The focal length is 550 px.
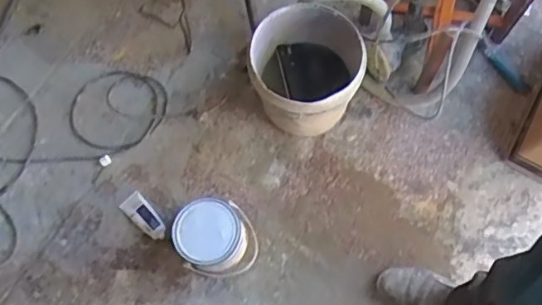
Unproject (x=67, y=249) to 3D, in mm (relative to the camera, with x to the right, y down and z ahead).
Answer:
(-487, 231, 1373)

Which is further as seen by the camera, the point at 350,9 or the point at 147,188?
the point at 350,9

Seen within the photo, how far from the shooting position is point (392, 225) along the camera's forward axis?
1351 mm

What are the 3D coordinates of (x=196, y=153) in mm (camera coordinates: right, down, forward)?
(-188, 3, 1425)

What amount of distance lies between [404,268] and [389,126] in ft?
1.19

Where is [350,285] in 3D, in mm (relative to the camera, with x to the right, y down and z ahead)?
(188, 314, 1309)

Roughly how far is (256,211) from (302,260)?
162 mm

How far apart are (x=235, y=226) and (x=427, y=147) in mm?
543

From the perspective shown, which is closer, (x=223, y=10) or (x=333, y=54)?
(x=333, y=54)

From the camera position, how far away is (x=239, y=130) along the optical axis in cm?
144.3

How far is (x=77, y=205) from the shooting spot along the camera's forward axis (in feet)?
4.64

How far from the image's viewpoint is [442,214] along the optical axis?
4.419 feet

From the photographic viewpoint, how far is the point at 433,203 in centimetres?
135.2

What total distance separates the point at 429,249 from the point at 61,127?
3.236ft

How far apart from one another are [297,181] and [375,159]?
209 mm

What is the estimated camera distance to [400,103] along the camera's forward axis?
137.8 cm

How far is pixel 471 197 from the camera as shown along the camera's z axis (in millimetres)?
1344

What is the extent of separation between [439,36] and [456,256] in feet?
1.72

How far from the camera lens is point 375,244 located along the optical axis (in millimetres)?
1330

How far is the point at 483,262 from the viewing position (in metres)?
1.29
